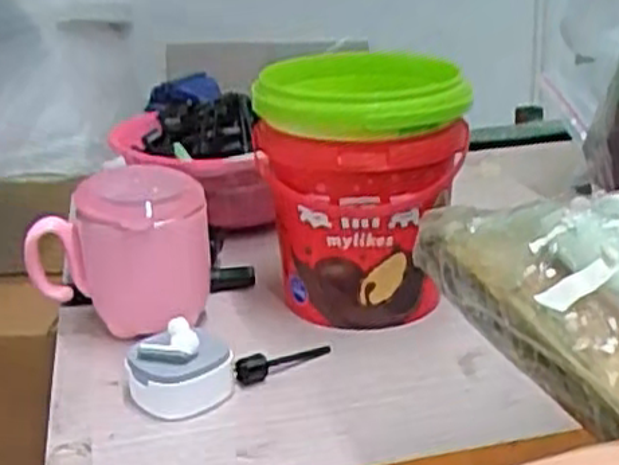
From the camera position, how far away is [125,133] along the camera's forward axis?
0.767 metres

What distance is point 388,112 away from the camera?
501mm

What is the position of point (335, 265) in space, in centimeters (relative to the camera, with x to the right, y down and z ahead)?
(1.6, 2.0, 54.7)

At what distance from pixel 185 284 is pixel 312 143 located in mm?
138

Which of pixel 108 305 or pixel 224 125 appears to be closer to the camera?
pixel 108 305

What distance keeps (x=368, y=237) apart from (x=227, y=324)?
0.387 ft

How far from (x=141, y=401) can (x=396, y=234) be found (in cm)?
17.6

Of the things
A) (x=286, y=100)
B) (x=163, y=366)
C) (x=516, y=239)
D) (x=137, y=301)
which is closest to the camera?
(x=516, y=239)

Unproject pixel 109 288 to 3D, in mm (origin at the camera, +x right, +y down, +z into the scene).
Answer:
(-133, 37, 592)

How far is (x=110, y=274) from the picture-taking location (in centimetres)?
57.5

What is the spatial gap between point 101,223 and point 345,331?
0.539ft

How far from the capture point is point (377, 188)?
51.1 centimetres

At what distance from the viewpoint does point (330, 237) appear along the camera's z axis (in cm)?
53.4

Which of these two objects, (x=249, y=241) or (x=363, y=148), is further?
(x=249, y=241)

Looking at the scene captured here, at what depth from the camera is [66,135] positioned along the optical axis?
4.846ft

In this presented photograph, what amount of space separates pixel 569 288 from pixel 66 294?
384 millimetres

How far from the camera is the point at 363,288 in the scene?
54.4 centimetres

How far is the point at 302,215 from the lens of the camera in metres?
0.534

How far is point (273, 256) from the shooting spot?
27.26 inches

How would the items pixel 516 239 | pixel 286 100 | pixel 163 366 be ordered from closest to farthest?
pixel 516 239, pixel 163 366, pixel 286 100

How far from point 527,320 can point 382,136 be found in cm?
24.2

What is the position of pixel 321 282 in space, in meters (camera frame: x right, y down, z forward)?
(0.008, 0.032, 0.559)

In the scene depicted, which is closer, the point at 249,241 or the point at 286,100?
the point at 286,100
